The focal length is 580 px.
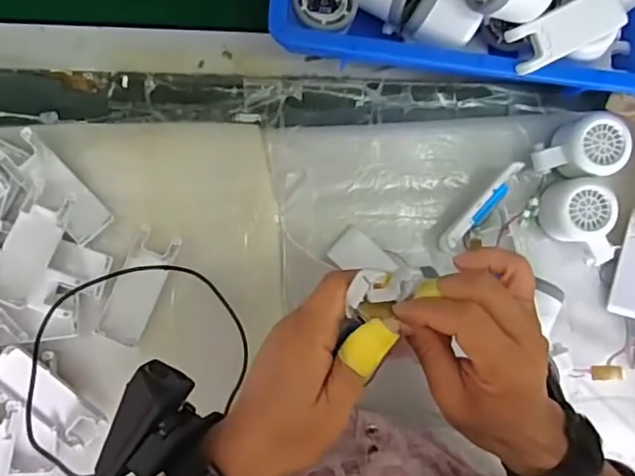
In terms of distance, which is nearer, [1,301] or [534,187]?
[1,301]

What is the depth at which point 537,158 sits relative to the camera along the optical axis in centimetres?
54.9

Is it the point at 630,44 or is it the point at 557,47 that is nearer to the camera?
the point at 557,47

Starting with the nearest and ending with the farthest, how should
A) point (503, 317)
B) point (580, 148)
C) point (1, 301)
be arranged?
point (503, 317) < point (1, 301) < point (580, 148)

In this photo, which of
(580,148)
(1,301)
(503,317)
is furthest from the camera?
(580,148)

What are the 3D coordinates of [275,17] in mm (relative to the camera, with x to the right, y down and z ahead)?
(-35, -181, 478)

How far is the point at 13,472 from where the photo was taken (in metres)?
0.494

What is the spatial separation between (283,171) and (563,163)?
260mm

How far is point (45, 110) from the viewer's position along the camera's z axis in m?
0.520

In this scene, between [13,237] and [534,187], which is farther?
[534,187]

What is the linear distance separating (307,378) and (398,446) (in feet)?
0.656

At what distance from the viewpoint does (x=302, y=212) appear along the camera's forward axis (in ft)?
1.783

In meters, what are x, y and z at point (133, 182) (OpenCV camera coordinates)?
(-0.161, -0.048, 0.507)

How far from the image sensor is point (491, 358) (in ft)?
0.982

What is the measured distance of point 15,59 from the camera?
1.704ft

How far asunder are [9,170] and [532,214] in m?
0.466

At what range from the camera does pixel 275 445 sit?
31.4 centimetres

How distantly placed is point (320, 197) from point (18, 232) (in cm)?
26.2

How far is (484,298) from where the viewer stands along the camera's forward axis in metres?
0.308

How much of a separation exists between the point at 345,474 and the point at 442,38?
0.368 metres

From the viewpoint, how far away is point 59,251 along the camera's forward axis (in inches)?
19.90

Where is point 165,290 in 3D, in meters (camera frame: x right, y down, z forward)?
(-0.137, 0.047, 0.521)

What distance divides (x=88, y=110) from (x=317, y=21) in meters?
0.219
